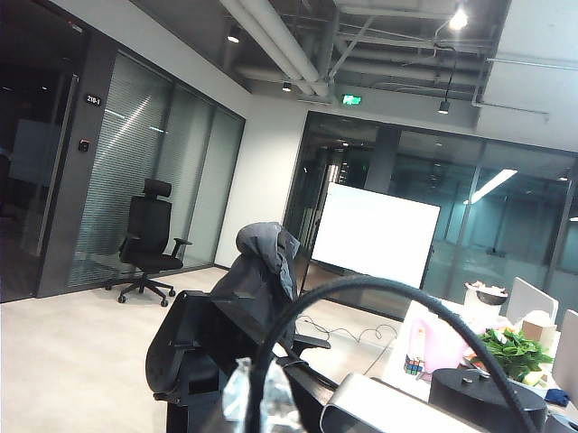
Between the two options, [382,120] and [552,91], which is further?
[382,120]

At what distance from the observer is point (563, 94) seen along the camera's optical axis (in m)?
3.261

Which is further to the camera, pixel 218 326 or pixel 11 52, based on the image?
pixel 11 52

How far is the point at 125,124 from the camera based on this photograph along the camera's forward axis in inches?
131.83

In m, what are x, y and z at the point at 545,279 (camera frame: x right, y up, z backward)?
(2.423, -0.618, -3.976)

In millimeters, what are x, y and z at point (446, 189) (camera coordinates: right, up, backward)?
(1605, 267, -4341)

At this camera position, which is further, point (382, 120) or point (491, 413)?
point (382, 120)

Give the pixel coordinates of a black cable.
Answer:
(376,282)

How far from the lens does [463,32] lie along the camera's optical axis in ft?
11.144

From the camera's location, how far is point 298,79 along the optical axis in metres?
4.103

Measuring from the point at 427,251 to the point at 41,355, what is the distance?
2433 millimetres

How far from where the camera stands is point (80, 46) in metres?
2.876

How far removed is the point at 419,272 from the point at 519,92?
1813mm

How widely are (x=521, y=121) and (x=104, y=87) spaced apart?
3.630 meters

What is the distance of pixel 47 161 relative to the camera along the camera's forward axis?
114.63 inches

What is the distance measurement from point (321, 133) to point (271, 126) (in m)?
0.623

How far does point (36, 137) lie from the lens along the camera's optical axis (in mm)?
2958

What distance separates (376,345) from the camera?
132.20 inches
